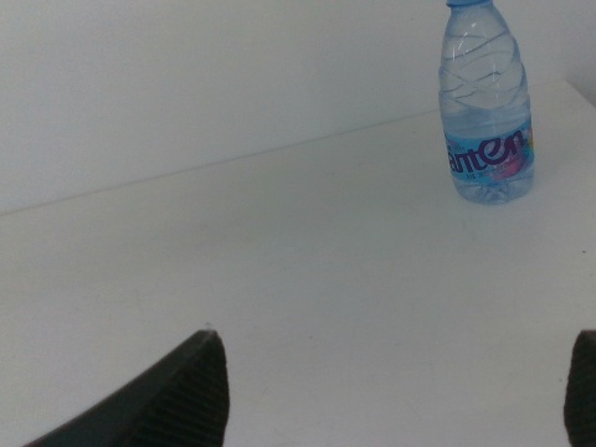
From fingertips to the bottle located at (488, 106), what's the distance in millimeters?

It measures 311 mm.

